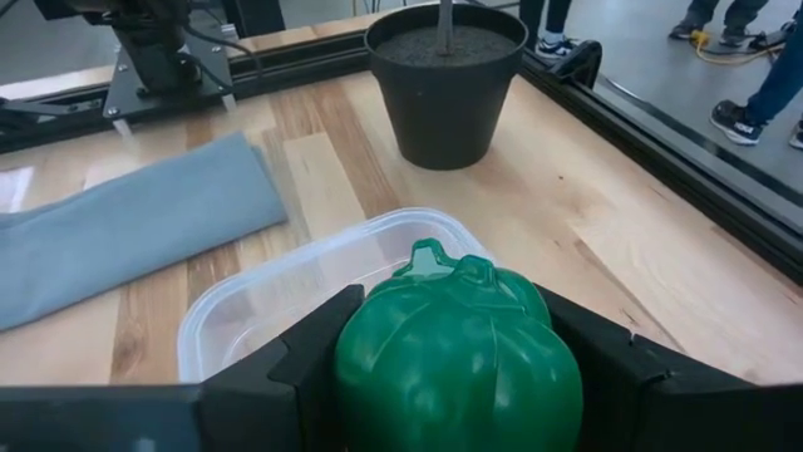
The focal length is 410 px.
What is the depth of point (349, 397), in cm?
6.8
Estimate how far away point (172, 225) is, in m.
0.294
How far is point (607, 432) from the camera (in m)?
0.069
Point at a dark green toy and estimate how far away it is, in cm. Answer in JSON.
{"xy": [458, 374], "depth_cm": 6.2}
